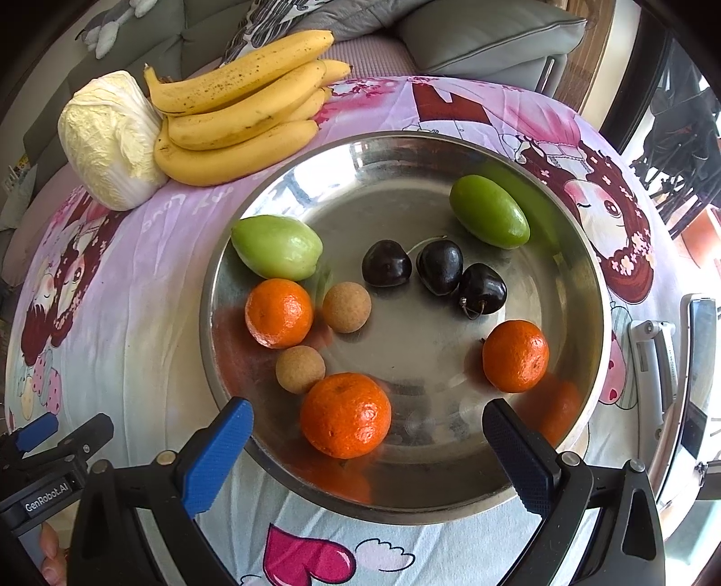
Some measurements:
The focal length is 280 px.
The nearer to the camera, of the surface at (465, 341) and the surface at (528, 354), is the surface at (528, 354).
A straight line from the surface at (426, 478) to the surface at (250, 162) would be 10.8 inches long.
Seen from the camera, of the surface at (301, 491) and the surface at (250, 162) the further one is the surface at (250, 162).
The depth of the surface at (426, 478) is 4.7 inches.
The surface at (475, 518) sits 4.4 inches from the camera.
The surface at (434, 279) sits 5.8 inches from the camera.
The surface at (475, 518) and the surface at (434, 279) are 5.3 inches apart.
